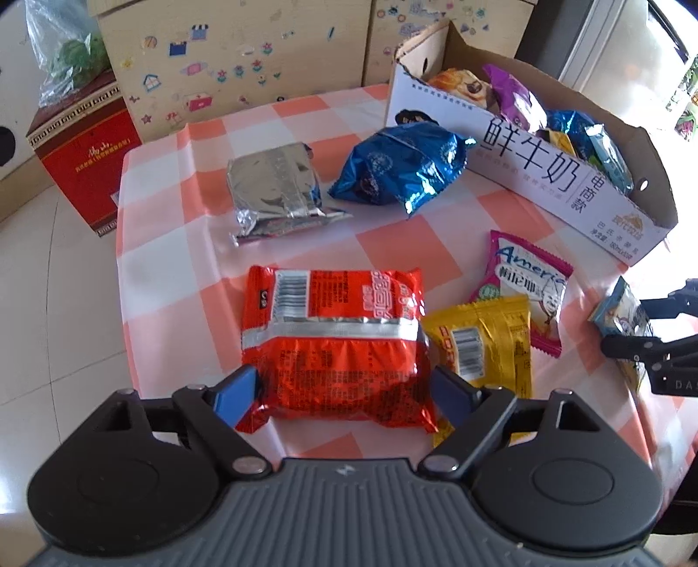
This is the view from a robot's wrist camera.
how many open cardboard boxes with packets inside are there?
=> just one
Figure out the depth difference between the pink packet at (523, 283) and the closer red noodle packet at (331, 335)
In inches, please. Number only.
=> 1.4
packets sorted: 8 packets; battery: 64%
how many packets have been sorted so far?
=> 8 packets
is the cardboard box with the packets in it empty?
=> no, it has several colorful packets inside.
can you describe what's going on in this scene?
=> a black gripper is reaching over a table with a checked cloth, with its fingers around a shiny red packet. other colorful snack packets are scattered about, and an open cardboard box at the back holds more of them. another gripper is poking in from the right side with a packet of its own.
